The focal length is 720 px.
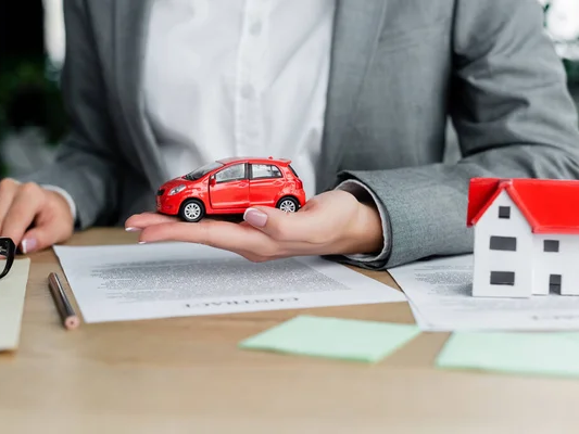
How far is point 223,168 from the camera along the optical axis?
0.75m

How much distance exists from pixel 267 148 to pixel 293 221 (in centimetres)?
55

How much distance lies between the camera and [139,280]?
730 millimetres

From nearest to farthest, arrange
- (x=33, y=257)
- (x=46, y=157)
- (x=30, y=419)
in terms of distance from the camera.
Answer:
1. (x=30, y=419)
2. (x=33, y=257)
3. (x=46, y=157)

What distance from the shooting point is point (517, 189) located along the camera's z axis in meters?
0.65

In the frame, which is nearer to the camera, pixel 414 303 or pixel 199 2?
pixel 414 303

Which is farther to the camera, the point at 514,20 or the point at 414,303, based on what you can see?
the point at 514,20

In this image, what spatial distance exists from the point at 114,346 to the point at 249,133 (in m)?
0.72

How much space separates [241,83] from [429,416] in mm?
848

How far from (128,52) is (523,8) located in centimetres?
61

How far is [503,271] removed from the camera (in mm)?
661

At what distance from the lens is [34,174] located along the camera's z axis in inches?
45.7

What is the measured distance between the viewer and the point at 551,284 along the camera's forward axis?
0.67 metres

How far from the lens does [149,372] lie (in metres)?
0.47

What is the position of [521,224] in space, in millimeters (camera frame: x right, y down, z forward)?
(210, 6, 652)

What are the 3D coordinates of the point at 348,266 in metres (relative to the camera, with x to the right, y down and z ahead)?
(0.07, 0.06, 0.82)

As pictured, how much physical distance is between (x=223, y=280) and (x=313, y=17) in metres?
0.60

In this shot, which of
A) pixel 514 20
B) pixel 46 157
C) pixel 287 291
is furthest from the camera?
pixel 46 157

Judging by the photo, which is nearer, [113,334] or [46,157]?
[113,334]

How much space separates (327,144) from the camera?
112cm

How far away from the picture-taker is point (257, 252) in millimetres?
700

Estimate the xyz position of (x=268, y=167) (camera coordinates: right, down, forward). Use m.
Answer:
(-0.02, -0.05, 0.75)

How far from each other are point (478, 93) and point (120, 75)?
0.57 m
